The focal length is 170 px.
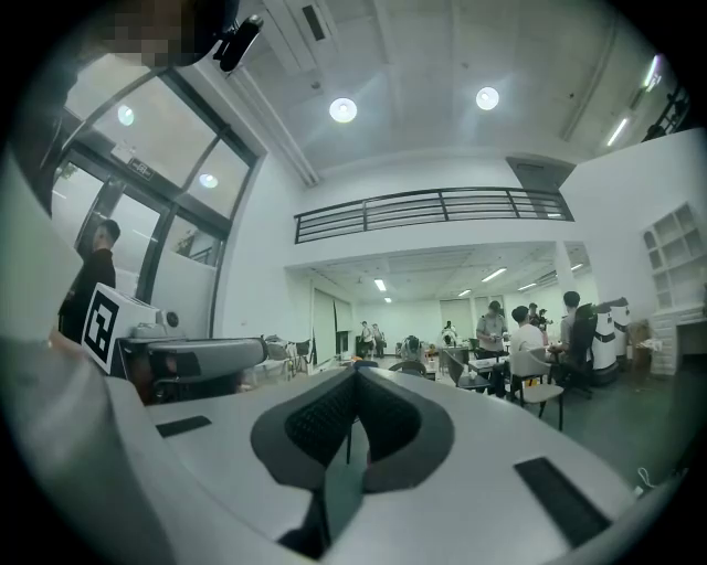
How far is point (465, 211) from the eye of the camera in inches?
117.00

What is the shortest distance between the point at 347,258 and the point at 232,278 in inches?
82.04

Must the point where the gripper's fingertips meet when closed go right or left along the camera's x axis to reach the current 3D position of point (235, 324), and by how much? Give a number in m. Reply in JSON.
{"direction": "left", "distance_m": 1.929}

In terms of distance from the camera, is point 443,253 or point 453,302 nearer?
point 443,253

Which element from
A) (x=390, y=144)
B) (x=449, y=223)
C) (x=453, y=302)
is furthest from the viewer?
(x=453, y=302)

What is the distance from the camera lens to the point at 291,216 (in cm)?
388.6

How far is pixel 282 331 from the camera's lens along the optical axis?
3360mm

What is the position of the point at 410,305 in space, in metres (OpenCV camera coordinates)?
(2.706, 1.004, 7.978)

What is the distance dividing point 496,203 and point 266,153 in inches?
209.94

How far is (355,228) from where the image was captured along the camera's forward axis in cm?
349.6

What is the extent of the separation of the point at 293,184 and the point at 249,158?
1.328 metres

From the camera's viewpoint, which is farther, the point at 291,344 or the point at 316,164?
the point at 316,164

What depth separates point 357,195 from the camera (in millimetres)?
3817

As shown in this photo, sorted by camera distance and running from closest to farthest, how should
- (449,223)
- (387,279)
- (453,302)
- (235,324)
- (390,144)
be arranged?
1. (235,324)
2. (449,223)
3. (390,144)
4. (387,279)
5. (453,302)

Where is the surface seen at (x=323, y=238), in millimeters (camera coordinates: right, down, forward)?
(-690, -979, 3437)

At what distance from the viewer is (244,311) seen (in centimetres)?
251.8

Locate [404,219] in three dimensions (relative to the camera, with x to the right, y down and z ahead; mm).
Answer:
(1033, -1383, 3288)

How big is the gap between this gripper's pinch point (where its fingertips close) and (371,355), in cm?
795.0

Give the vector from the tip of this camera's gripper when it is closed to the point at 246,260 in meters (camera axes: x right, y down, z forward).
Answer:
(-1.921, -0.478, 2.535)

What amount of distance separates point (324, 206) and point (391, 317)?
5.967 meters

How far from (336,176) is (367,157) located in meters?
1.003

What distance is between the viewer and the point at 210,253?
2394mm

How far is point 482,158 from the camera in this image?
10.672ft

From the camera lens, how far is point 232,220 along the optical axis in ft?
8.618

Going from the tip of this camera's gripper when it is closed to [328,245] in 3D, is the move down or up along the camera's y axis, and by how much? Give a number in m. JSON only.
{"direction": "up", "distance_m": 0.865}

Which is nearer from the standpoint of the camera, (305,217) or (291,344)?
(291,344)

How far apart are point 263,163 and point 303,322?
12.789 ft
